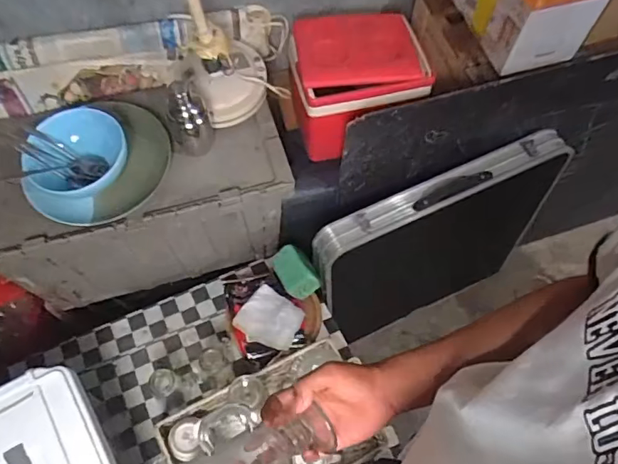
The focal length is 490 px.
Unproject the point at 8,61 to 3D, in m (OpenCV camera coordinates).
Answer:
(-0.564, -0.317, 0.924)

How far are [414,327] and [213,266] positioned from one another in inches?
27.93

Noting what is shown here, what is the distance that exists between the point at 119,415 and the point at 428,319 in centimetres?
95.7

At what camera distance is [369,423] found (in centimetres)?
48.8

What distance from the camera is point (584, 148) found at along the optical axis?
120.7 cm

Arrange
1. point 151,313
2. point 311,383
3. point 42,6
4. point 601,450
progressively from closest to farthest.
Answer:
point 601,450 → point 311,383 → point 42,6 → point 151,313

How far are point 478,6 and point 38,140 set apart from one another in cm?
87.0

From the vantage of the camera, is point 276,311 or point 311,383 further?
point 276,311

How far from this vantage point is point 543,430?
271mm

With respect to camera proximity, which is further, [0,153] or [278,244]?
[278,244]

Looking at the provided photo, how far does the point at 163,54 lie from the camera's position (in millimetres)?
996

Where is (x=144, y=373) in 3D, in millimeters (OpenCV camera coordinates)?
(-356, 305, 1016)

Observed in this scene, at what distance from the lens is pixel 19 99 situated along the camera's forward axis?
971mm

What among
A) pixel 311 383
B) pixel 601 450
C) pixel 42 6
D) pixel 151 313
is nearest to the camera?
pixel 601 450

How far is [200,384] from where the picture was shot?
1004 millimetres

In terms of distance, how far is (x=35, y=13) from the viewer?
90.4 cm

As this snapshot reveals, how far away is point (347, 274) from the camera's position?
1393mm

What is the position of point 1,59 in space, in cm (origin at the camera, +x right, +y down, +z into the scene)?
(-57.5, -31.9, 91.8)

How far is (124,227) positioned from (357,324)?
0.826 metres

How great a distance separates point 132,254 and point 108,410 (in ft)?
1.082

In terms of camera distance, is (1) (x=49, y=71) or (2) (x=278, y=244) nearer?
(1) (x=49, y=71)

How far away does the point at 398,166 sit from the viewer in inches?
41.12
